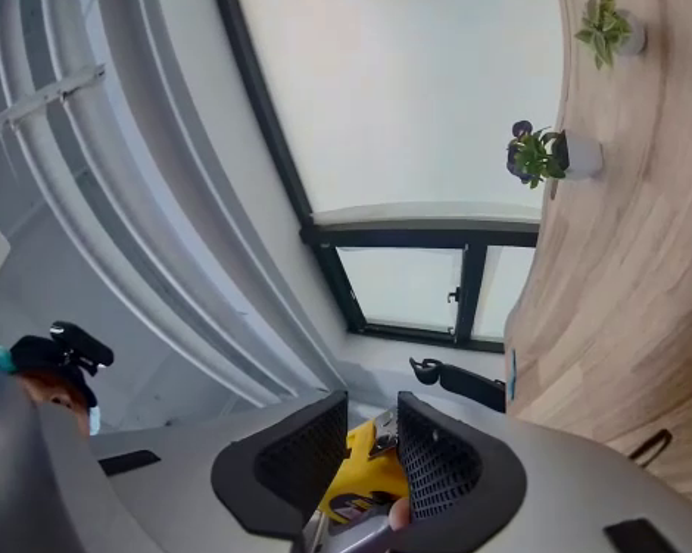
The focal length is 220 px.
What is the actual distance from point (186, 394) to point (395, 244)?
244.7 cm

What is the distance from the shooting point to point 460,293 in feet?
3.693

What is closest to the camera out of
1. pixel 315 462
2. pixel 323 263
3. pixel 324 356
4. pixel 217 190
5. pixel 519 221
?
pixel 315 462

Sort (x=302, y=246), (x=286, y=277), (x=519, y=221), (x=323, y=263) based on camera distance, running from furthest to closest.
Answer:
(x=323, y=263) → (x=302, y=246) → (x=286, y=277) → (x=519, y=221)

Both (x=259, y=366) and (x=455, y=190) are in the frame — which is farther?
(x=259, y=366)

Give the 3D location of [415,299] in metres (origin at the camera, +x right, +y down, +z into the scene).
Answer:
(0.433, 0.141, 1.327)

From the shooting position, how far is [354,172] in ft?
3.172

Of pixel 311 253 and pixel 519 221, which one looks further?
pixel 311 253

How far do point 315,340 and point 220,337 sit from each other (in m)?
0.653

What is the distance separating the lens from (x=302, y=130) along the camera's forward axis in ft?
2.982

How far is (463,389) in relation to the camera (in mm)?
1033

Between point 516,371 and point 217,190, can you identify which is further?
point 217,190

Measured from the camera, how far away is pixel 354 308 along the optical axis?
1568 mm

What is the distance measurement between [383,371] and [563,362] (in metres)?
1.302

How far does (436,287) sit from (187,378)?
2428mm

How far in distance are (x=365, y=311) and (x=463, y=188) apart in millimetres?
1049

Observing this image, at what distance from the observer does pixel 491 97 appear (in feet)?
1.814

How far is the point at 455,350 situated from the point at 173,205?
5.830ft

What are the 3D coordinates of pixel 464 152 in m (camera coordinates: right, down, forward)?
(0.441, -0.485, 0.721)

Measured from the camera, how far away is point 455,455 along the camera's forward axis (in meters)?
0.054

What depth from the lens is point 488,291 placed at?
1.047 metres

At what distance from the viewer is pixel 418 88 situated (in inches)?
25.05

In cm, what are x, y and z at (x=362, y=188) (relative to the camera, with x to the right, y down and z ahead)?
(7.4, -41.1, 100.6)
